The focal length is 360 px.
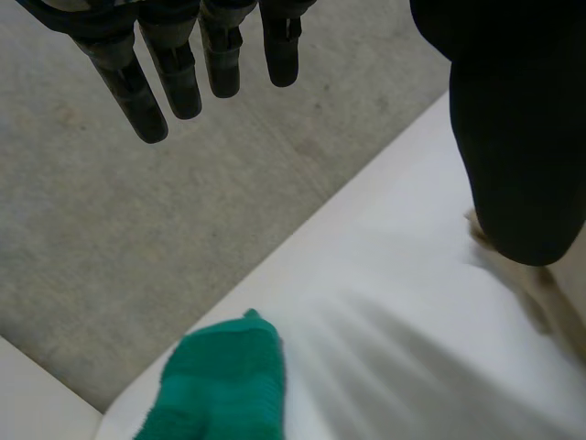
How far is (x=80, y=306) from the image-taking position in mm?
613

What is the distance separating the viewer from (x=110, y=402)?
641mm

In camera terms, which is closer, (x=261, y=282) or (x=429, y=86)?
(x=261, y=282)

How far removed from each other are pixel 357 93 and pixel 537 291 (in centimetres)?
57.3

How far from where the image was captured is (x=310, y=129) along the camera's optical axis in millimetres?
688

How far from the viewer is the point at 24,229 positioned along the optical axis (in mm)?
577

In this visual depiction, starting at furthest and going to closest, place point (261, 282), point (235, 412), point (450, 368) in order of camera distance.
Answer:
point (261, 282), point (235, 412), point (450, 368)

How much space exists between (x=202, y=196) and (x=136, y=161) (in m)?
0.124

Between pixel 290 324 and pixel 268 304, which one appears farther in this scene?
pixel 268 304

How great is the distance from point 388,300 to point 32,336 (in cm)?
60.5

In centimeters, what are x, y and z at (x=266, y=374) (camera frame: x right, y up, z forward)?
(-2.4, -13.4, 31.8)

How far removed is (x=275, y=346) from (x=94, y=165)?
45.4cm

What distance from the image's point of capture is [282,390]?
12.26 inches

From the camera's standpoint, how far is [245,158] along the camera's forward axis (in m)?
0.661

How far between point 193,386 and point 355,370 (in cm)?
17.6

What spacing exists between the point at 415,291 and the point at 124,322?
536mm

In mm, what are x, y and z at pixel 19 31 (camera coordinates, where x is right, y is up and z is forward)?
(-420, 293, 547)

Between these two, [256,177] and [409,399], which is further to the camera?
[256,177]

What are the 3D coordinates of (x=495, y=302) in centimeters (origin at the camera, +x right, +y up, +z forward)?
(13.6, -5.3, 24.0)

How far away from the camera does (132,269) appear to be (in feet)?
2.063

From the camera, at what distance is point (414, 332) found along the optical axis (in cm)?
26.9

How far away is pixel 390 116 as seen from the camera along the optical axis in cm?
73.1

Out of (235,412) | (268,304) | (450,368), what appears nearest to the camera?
(450,368)
